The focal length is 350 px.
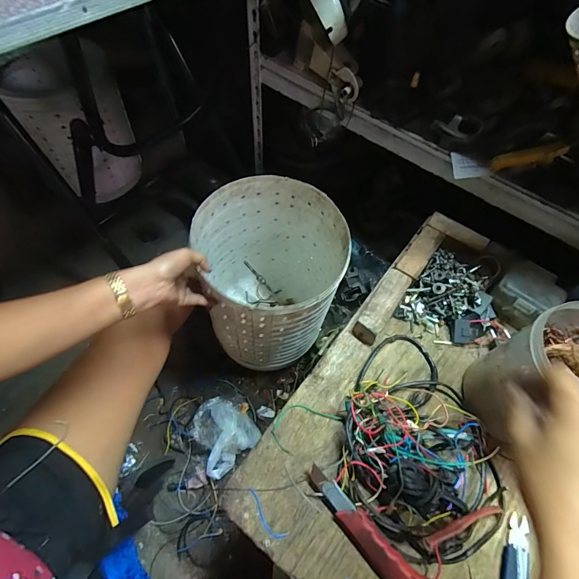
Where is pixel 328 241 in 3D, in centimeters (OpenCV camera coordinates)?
(7.5, -9.3, 67.4)

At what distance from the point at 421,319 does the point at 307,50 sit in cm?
57.1

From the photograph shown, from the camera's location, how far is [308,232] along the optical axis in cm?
70.8

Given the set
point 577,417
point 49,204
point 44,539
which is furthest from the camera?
point 49,204

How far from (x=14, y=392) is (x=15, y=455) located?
0.396 m

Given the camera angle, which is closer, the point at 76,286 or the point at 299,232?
the point at 76,286

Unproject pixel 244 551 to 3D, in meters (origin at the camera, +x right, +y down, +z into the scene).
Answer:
(-0.085, 0.496, 0.665)

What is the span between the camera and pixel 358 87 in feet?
2.229

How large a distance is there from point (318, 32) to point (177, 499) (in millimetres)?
946

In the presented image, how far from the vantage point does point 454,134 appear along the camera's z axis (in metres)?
0.612

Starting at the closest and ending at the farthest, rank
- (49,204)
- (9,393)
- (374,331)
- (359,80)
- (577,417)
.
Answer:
(577,417), (374,331), (359,80), (9,393), (49,204)

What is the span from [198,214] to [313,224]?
221 millimetres

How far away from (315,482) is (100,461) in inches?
15.05

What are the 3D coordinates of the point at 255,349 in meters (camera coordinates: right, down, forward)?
(-0.063, 0.111, 0.656)

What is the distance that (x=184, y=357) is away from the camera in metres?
0.836

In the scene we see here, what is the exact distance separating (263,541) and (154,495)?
38.0 cm

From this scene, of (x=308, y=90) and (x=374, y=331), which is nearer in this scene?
(x=374, y=331)

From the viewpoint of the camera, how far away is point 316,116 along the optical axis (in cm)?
77.4

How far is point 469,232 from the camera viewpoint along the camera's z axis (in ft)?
2.077

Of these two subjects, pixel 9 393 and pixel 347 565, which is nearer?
pixel 347 565

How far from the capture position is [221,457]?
0.709 m

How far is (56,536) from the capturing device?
1.305 ft

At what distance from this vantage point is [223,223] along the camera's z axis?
0.656 metres
